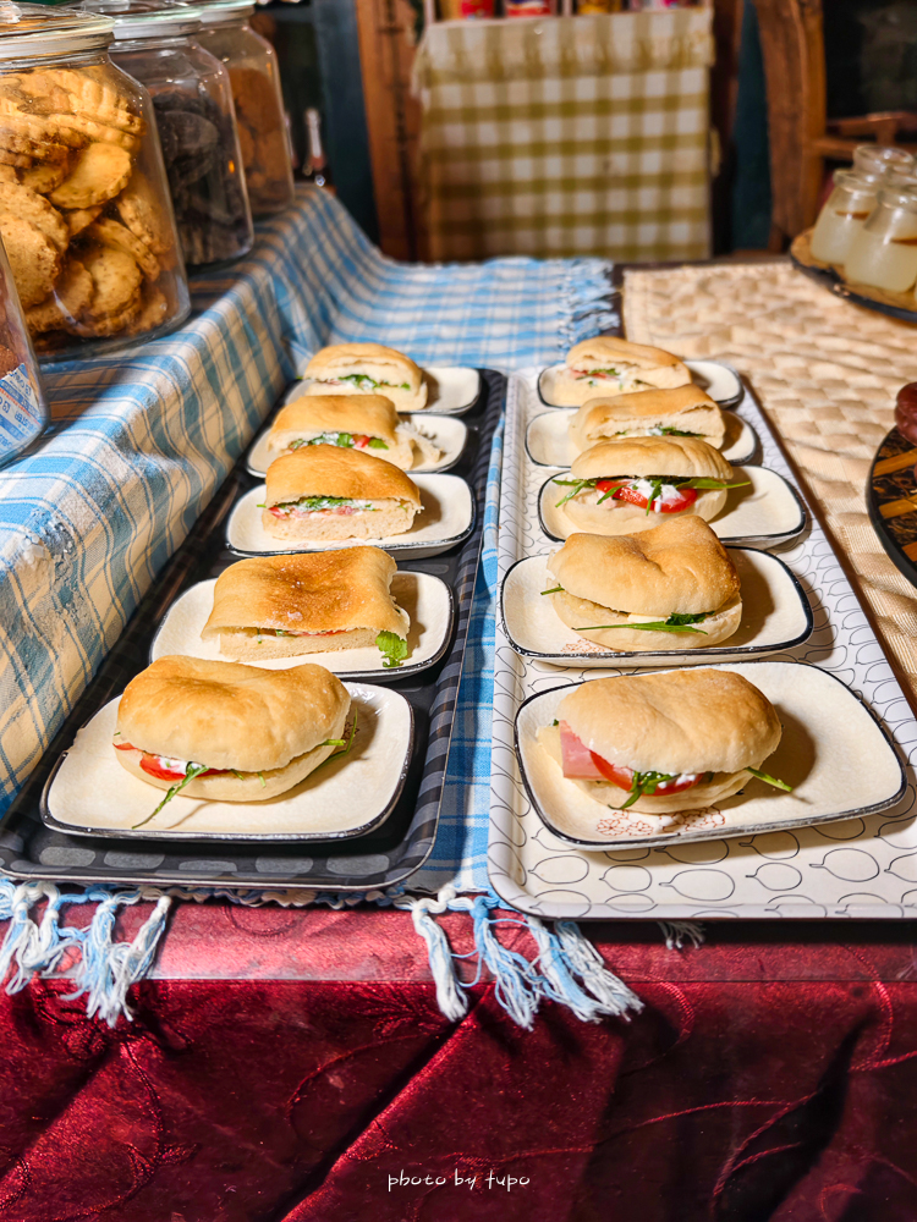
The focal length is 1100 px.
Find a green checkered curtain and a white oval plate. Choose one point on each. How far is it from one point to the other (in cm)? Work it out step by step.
Green checkered curtain: at (567, 136), depth ≈ 189.8 cm
White oval plate: at (758, 808), depth ≈ 50.5 cm
Gap in the image plane ≈ 91.3 cm
Depth gap = 189.8 − 50.5 = 139.3 cm
Straight-line distance = √(gap in the image plane² + depth gap²) = √(91.3² + 139.3²) = 166.6 cm
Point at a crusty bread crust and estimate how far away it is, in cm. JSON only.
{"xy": [231, 711], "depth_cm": 50.7}
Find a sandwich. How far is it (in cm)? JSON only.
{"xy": [663, 739], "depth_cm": 48.7}
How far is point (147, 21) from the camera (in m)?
0.797
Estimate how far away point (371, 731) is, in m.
0.547
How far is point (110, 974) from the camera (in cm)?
46.7
